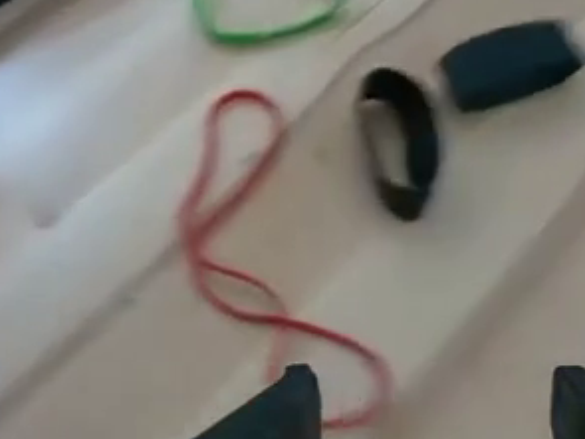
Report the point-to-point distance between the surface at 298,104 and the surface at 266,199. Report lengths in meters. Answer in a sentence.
A string stretched from the surface at 298,104 to the surface at 266,199 would measure 0.04 m.
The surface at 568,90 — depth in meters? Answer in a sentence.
The estimated depth of the surface at 568,90 from the camera is 0.24 m.
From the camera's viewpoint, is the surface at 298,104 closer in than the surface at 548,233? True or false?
False.
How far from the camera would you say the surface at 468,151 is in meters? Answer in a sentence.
The surface at 468,151 is at a depth of 0.24 m.
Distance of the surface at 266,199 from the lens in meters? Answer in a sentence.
The picture puts the surface at 266,199 at a depth of 0.24 m.
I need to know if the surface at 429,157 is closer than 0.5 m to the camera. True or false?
True.
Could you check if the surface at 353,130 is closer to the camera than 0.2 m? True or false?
False.
